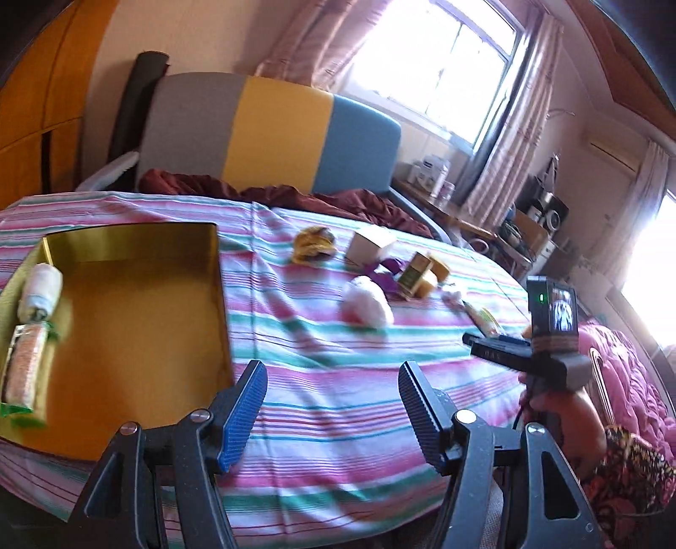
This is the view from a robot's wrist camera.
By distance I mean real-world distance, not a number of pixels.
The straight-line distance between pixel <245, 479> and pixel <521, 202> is 273.8 cm.
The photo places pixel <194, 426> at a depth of 6.7 cm.
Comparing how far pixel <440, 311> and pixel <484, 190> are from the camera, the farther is pixel <484, 190>.
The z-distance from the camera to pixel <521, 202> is 187.4 cm.
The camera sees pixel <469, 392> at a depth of 27.2 cm.
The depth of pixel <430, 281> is 40.0 cm.
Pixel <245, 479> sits 13.6 cm from the camera.
